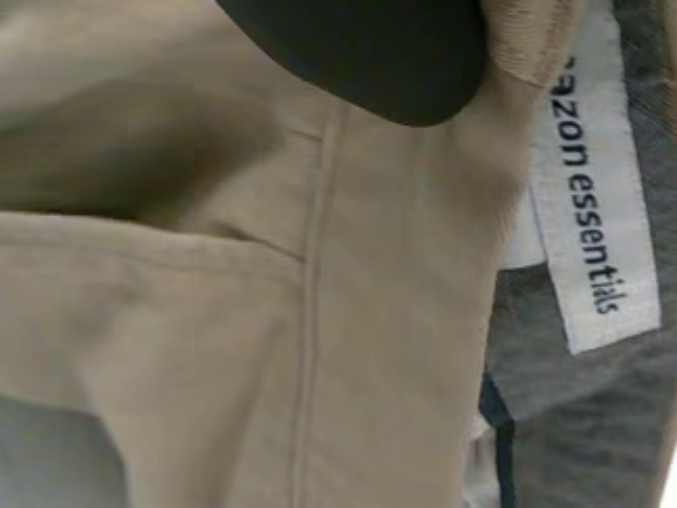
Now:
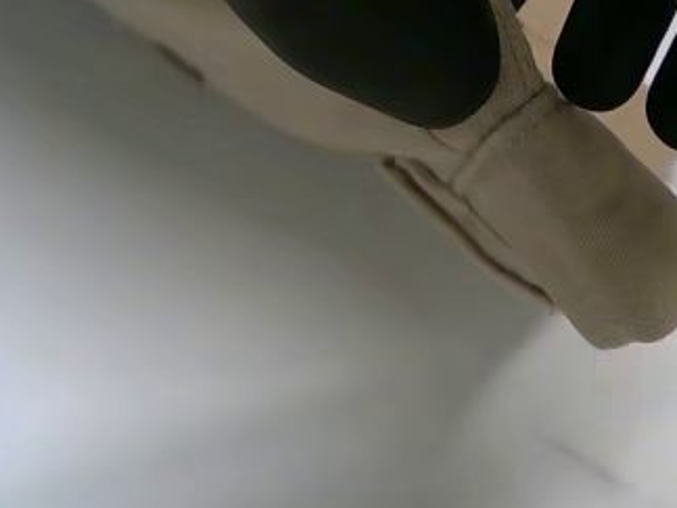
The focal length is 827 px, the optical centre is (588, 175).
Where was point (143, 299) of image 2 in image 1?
out of view
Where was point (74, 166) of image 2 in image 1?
out of view
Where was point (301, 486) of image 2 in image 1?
out of view
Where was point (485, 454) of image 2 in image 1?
out of view
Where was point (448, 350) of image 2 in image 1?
out of view
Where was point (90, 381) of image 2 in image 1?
out of view
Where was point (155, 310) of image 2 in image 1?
out of view
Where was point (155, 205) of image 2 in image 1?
out of view
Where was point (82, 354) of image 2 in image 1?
out of view
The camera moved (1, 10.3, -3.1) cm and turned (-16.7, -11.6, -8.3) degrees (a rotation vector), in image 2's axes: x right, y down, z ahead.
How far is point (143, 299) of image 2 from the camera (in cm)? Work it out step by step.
Match in image 1: out of view, so can't triangulate
Depth ~ 26.8 cm
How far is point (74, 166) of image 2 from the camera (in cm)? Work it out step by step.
Match in image 1: out of view, so can't triangulate
Depth ~ 28.3 cm
